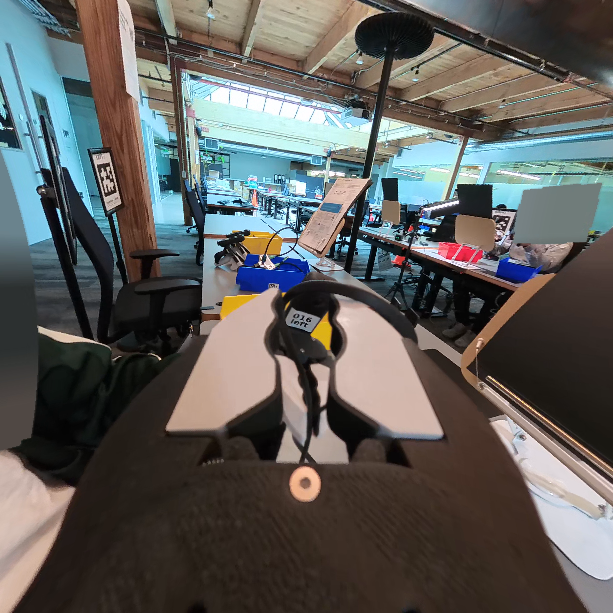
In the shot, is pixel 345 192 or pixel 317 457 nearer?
pixel 317 457

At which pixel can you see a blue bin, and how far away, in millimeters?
(272,275), 1002 millimeters

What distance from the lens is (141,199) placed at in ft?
5.215

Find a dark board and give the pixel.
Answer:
[547, 365]

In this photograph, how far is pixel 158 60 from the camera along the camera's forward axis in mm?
4563

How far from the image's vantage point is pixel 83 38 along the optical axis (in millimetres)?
1258

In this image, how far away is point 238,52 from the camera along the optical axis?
4.767m

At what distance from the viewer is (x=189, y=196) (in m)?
2.241

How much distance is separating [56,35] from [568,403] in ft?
23.829

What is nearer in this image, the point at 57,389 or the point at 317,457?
the point at 57,389

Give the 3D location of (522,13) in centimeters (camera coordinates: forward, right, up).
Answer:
(202.4, 169.9, 230.2)

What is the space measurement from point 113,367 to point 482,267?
7.719 feet

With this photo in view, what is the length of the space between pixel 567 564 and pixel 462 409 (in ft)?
1.703

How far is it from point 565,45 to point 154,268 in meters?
3.910

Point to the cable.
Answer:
[365, 298]

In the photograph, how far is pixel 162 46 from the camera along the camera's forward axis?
4396mm

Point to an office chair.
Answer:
(149, 298)

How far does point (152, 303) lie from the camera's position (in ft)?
3.468

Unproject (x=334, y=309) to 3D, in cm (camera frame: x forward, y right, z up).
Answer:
(12.2, 1.3, -0.1)

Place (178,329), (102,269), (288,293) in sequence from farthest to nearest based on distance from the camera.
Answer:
(178,329) > (102,269) > (288,293)

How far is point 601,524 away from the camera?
0.391m
